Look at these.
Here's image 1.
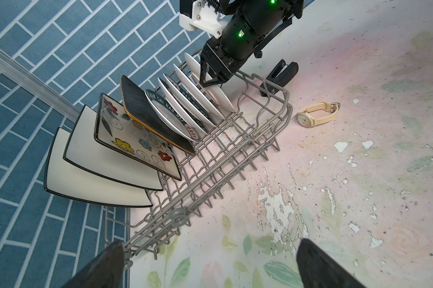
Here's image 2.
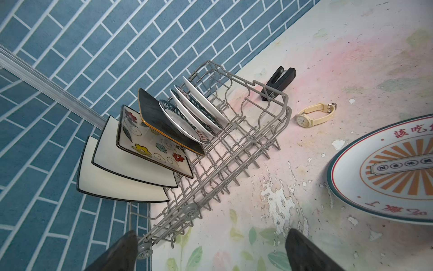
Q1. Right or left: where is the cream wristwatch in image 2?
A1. Right

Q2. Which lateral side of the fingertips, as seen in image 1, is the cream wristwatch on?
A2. Right

